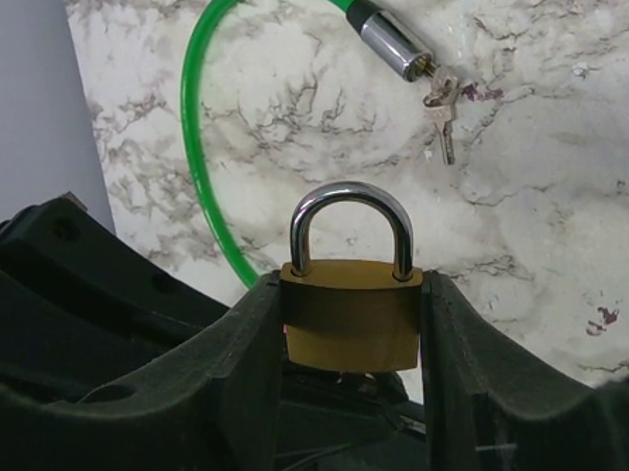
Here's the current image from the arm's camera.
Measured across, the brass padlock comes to 3.6 centimetres.
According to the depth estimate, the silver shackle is 12.7 centimetres from the camera.
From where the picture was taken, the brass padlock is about 13.9 centimetres away.
